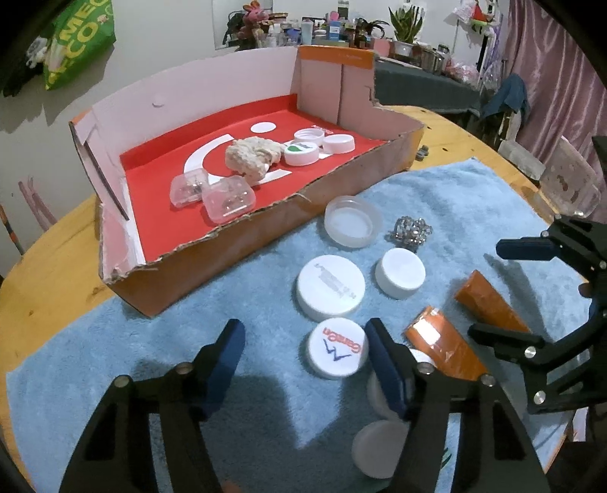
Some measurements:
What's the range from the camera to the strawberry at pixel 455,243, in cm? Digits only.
not found
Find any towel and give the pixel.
114,341
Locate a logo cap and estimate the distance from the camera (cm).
337,353, 10.4 centimetres
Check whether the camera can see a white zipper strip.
nope
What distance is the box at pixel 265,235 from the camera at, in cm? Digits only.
13.5
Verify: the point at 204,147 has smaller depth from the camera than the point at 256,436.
nope
